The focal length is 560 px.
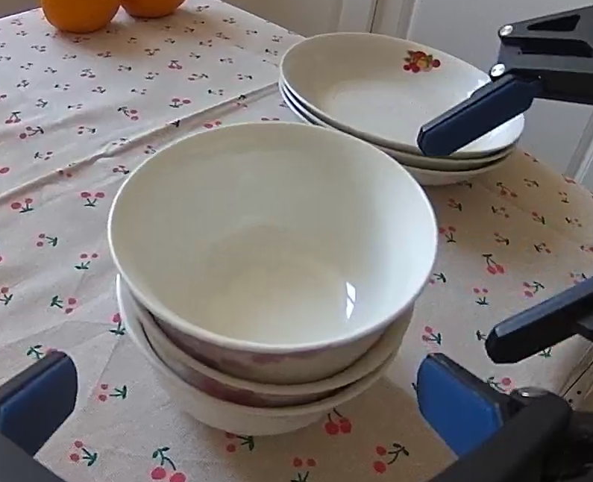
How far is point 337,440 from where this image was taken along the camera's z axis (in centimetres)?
22.5

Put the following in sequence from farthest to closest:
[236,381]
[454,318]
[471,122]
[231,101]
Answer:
[231,101]
[454,318]
[471,122]
[236,381]

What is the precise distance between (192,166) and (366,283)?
0.082m

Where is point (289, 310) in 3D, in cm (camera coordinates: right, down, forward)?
(-0.3, 2.6, 21.0)

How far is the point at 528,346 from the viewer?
154 mm

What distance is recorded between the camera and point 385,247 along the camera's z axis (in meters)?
0.211

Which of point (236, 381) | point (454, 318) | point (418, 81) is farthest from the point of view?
point (418, 81)

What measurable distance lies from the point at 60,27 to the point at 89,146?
0.204 metres

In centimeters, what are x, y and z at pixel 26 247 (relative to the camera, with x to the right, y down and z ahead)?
(-14.5, 0.4, 27.5)

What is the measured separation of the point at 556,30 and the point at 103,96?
322 mm

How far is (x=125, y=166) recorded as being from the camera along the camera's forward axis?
0.339 m

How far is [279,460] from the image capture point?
0.704ft

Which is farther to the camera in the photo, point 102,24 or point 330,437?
point 102,24

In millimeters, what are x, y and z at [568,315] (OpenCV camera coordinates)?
(77, 21, 144)

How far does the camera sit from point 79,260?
27.5 centimetres

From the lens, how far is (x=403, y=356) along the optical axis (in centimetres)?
26.4

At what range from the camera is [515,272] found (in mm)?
323

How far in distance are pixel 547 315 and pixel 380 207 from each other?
0.086m

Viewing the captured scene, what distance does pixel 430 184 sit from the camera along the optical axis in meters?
0.374

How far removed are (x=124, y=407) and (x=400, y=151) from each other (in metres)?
0.210

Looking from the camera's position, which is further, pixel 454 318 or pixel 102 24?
pixel 102 24

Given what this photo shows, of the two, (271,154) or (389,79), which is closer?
(271,154)

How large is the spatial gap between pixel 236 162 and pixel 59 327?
0.114 meters
